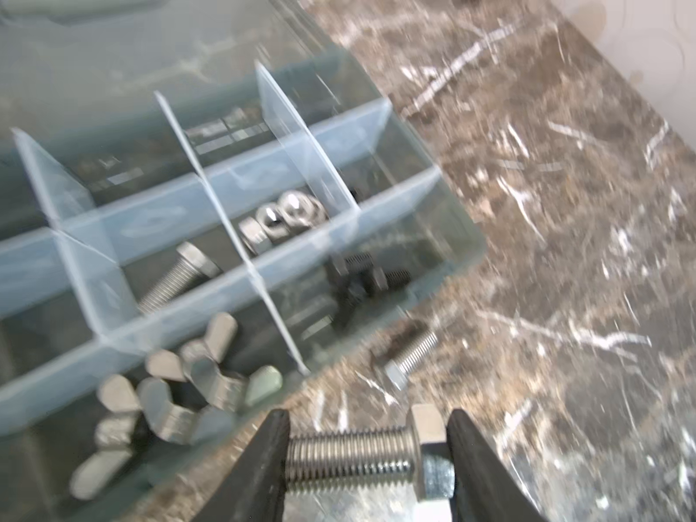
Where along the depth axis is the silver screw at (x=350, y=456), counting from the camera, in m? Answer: Its depth is about 0.090 metres.
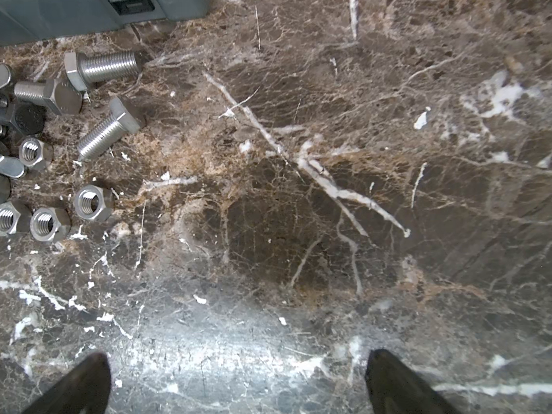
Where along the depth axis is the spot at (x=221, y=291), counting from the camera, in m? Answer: Its depth is about 0.180 metres.
